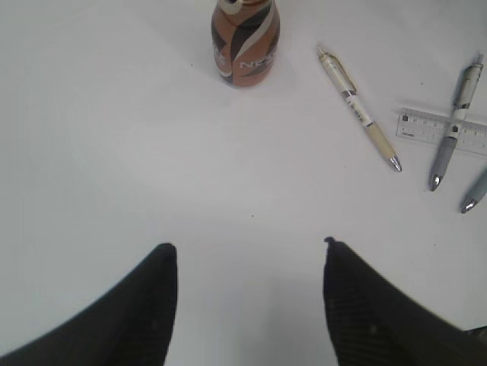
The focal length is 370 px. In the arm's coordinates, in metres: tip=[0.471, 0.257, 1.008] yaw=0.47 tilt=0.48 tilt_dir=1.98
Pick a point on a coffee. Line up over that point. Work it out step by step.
Coffee: pixel (245, 40)
Where the gripper would land: (238, 232)
Error right in the image ≈ 0.000 m
Error up in the image ≈ 0.147 m
Image right, in the arm's axes = (cos(yaw), sin(yaw)) = (cos(0.47), sin(0.47)) = (0.892, 0.453)
Image up, in the arm's axes = (-sin(yaw), cos(yaw)) = (-0.453, 0.892)
Move = error right × image right + error up × image up = 0.000 × (0.892, 0.453) + 0.147 × (-0.453, 0.892) = (-0.067, 0.131) m
New position = tip + move = (0.471, 0.257) + (-0.067, 0.131) = (0.404, 0.388) m
Distance to move = √((-0.067)² + 0.131²) = 0.147 m
Lined up to begin with (within 0.02 m)? 0.147 ≥ 0.02, so no
